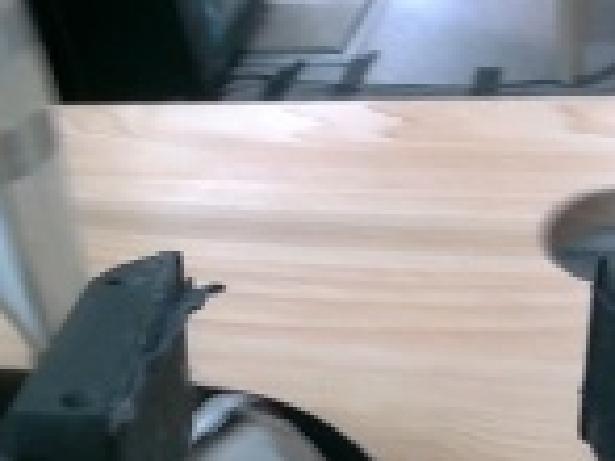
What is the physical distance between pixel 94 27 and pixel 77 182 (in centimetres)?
120.6

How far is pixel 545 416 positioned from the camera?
25.2 centimetres

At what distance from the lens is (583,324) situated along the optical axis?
0.276m

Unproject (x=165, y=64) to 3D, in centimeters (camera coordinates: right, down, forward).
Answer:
(-24.6, -28.5, 159.5)

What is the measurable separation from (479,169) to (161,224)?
0.126 m

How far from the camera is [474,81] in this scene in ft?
5.249

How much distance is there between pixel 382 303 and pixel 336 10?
66.97 inches

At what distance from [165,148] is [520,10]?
4.896 feet

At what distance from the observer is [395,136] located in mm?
375

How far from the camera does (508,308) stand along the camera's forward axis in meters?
0.287

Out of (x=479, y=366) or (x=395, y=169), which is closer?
(x=479, y=366)

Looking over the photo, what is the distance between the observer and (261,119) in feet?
1.335

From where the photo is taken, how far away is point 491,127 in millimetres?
367

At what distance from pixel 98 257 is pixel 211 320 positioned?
0.219 ft

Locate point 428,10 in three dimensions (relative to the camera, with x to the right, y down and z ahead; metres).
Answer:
(0.244, -0.439, 1.846)

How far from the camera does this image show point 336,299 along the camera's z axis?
12.07 inches

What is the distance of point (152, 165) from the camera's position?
0.397 m

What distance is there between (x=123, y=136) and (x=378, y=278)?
0.166 m

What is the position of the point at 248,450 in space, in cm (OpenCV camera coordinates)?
(-1.3, 4.7, 19.3)
